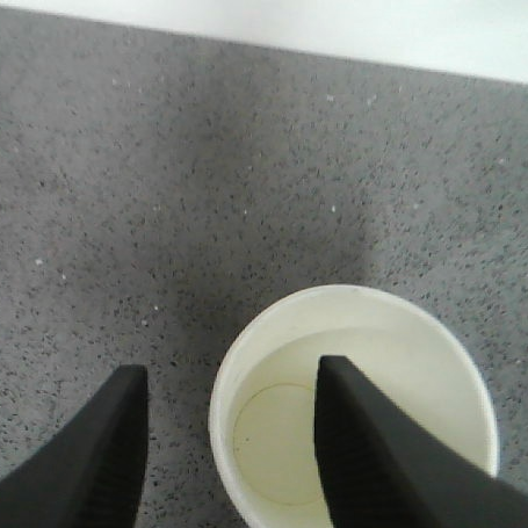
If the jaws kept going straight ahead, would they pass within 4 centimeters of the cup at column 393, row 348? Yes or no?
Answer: no
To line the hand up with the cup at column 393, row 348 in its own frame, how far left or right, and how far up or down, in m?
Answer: right by 0.060 and down by 0.035
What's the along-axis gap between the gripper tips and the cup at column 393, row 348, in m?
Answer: 0.076
